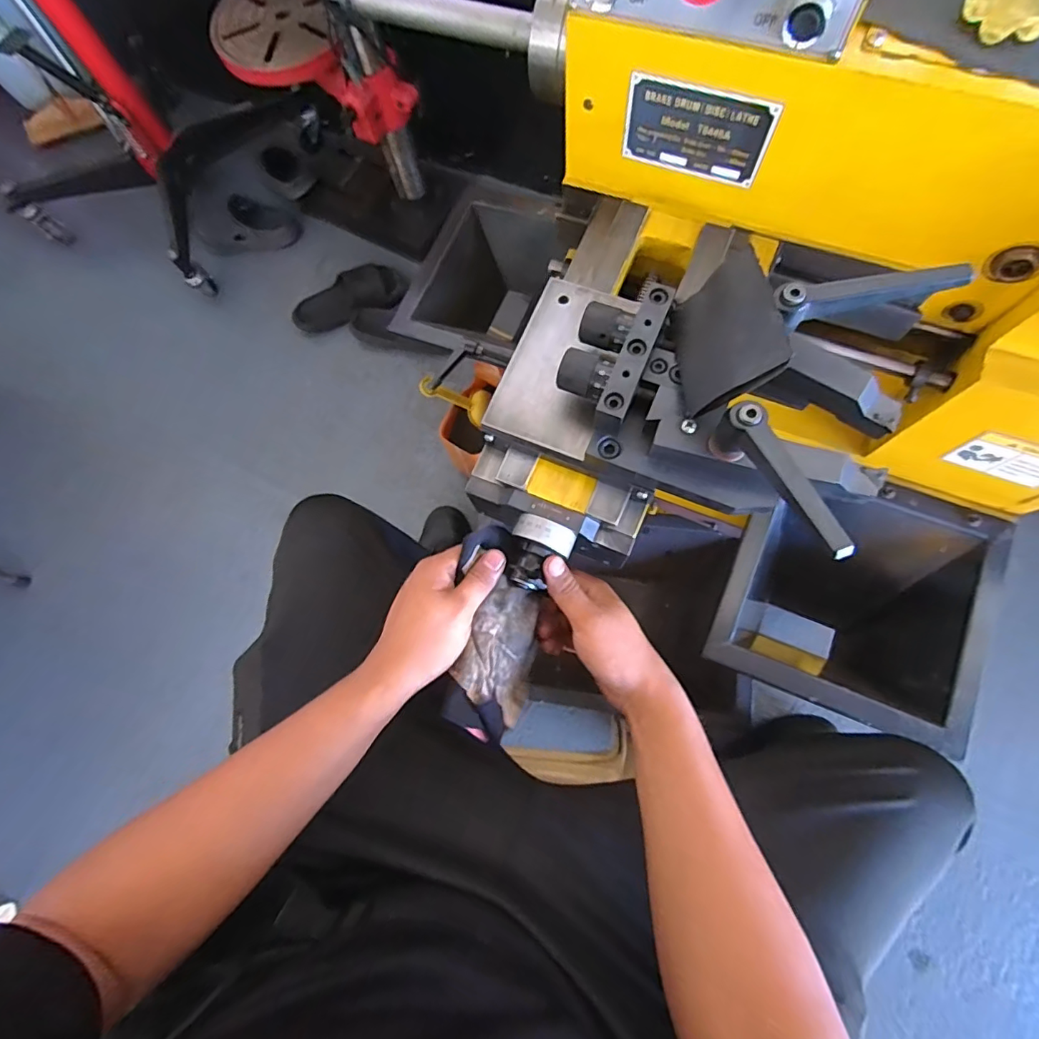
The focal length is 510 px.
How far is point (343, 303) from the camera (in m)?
1.181
